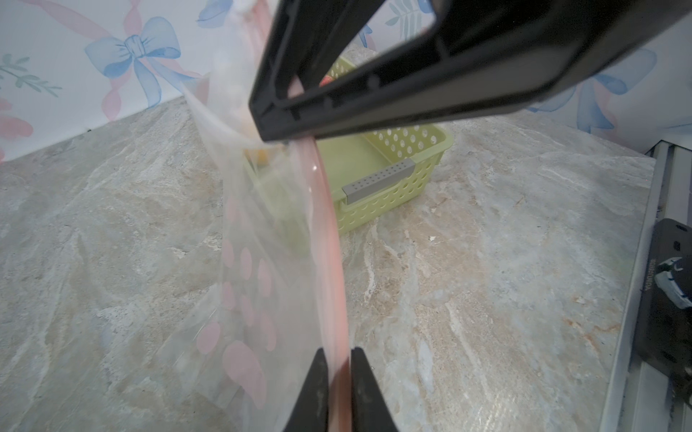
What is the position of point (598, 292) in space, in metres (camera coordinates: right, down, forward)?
(0.272, 0.072, 0.256)

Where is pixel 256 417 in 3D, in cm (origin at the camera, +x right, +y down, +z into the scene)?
(-6.7, 14.7, 19.2)

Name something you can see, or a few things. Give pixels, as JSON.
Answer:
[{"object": "clear plastic zip-top bag", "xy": [258, 285]}]

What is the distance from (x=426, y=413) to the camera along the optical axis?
19.5 cm

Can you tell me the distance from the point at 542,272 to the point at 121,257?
471 mm

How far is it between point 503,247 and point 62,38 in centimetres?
68.2

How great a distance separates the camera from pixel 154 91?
18.72 inches

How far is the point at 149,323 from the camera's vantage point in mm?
232

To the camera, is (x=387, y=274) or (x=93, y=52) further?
(x=93, y=52)

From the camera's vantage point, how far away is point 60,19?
14.03 inches

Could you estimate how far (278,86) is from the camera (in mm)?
74

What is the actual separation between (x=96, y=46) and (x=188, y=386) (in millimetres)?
515

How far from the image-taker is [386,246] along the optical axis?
0.287 metres

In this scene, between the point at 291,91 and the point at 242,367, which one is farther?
the point at 242,367

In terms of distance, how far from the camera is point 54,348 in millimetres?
218

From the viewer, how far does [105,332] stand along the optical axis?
0.226 meters

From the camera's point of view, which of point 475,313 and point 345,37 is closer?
point 345,37

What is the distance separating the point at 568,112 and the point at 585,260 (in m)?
0.340
